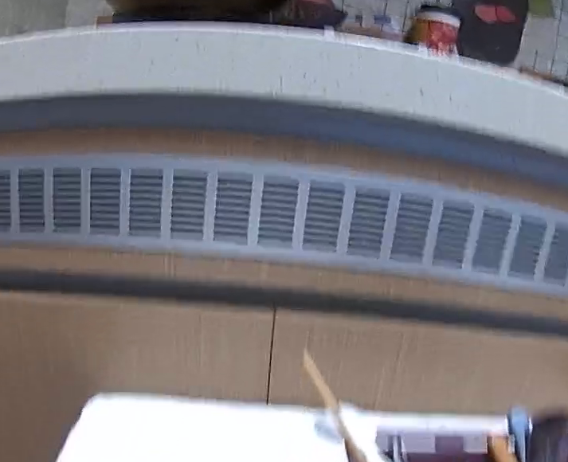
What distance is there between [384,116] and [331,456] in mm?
289

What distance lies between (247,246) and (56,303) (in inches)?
7.70

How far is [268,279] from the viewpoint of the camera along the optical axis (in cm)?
42.4

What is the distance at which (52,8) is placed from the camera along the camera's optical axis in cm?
83.6

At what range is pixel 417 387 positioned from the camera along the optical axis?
45.1cm

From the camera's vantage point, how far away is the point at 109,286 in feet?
1.432

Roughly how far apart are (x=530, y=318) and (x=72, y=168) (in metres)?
0.450

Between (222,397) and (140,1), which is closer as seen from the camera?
(222,397)

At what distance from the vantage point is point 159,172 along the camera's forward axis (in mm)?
402

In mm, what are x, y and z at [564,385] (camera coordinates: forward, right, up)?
(447, 302, -156)

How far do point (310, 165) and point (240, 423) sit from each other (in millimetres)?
236

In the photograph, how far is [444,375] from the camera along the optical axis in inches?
17.58

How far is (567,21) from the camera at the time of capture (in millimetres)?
863

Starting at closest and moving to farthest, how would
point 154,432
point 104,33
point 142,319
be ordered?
point 104,33, point 154,432, point 142,319

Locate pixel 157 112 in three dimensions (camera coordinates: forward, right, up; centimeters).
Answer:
(39.1, -10.5, 10.1)

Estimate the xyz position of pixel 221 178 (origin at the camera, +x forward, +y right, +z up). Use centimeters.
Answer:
(40.3, -5.2, 4.4)

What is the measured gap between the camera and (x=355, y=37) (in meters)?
0.902

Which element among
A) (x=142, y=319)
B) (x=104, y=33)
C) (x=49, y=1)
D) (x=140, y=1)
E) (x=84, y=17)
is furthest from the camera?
(x=84, y=17)

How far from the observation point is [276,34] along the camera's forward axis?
0.350m

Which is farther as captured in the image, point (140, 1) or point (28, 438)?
point (140, 1)

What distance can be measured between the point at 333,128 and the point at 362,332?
0.609 ft

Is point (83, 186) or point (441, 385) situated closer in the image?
point (83, 186)

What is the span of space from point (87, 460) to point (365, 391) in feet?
0.880
